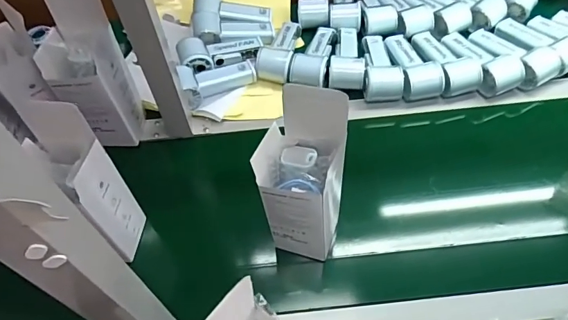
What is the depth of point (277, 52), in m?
0.75
